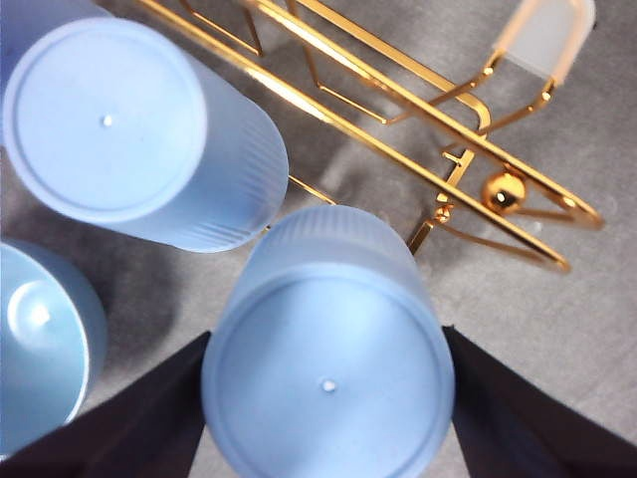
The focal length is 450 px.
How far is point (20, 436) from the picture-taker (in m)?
0.247

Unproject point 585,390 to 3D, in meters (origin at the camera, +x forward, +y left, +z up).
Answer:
(0.275, -0.158, -0.094)

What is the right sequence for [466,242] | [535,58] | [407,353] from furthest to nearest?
[466,242]
[535,58]
[407,353]

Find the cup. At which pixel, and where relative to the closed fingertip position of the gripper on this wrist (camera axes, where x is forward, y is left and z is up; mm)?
(328,388), offset (-23, 0, -4)

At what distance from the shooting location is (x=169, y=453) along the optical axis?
9.3 cm

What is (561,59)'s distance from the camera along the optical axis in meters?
0.118

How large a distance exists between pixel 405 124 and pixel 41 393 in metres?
0.269

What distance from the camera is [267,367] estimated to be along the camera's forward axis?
0.100 m

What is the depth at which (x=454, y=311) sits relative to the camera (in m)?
0.273

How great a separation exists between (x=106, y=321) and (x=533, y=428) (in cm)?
24.6

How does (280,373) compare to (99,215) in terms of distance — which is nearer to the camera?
(280,373)

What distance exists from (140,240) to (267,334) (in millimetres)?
205

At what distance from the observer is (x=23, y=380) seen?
27.3 centimetres

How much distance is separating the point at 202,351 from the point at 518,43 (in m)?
0.113

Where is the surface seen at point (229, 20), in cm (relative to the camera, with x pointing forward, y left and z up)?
(25.8, 5.6, 12.4)

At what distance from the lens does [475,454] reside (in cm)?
9.8

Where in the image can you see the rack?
[398,101]

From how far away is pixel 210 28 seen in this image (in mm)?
259

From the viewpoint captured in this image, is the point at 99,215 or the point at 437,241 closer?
the point at 99,215
